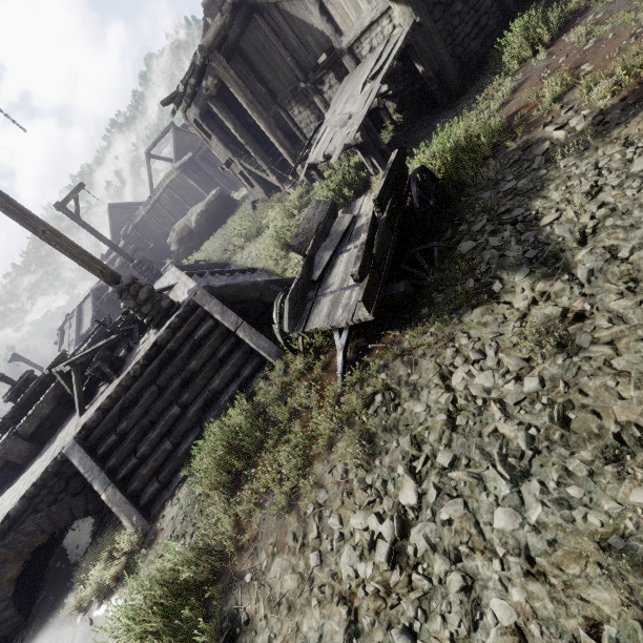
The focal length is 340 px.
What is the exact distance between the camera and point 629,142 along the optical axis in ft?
12.5

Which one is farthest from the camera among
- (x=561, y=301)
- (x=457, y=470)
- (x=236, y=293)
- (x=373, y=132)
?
(x=373, y=132)

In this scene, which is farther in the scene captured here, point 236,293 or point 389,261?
point 236,293

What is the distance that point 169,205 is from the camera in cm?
3353

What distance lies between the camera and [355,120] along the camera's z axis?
7.83m

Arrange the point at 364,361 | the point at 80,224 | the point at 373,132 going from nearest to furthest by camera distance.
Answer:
the point at 364,361, the point at 373,132, the point at 80,224

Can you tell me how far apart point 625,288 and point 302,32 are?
38.0 ft

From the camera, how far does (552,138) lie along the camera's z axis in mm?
4783

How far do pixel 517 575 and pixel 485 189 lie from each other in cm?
478

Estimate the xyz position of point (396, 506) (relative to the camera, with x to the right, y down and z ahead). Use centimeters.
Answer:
(66, 165, 297)

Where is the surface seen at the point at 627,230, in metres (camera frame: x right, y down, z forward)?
(2.81, -0.83, 3.16)

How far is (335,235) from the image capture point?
578cm

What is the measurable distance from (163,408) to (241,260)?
8.22 m

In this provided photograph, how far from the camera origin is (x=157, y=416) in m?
6.24

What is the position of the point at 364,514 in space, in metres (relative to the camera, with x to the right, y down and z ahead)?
(0.39, 1.80, 3.12)

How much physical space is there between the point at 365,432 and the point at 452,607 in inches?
65.4

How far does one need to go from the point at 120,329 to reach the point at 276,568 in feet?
23.8

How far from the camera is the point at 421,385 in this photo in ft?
11.9

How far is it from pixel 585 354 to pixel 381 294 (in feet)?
7.03

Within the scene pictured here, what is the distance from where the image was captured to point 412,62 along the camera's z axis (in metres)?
8.64

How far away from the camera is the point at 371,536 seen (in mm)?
2891

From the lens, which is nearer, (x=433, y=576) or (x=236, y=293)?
(x=433, y=576)

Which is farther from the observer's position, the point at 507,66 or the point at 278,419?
the point at 507,66
